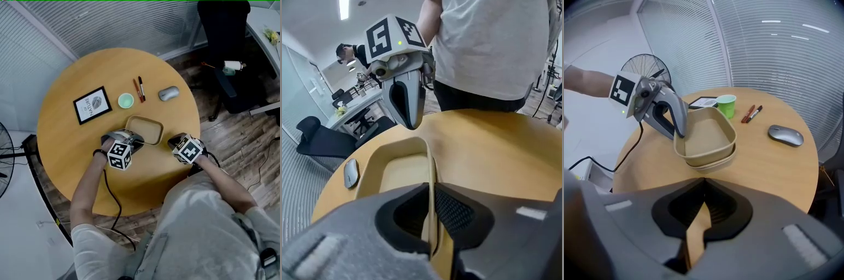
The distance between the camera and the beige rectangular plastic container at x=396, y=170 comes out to 0.164 m.
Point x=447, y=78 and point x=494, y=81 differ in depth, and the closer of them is point x=494, y=81.
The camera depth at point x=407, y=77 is 0.142 m.
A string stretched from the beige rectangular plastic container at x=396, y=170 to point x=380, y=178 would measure 0.035 m.
